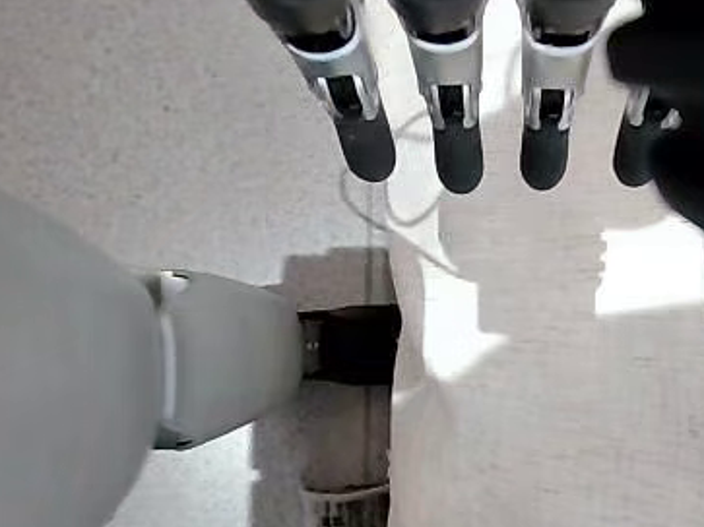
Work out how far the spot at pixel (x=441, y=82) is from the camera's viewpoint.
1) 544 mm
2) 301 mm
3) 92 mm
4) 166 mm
4)
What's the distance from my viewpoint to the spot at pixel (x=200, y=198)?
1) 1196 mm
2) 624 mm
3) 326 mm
2)
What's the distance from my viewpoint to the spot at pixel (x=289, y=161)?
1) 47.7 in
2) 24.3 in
2)
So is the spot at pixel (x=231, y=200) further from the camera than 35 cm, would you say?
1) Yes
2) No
1)
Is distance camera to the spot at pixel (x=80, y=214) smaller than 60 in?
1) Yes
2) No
1)
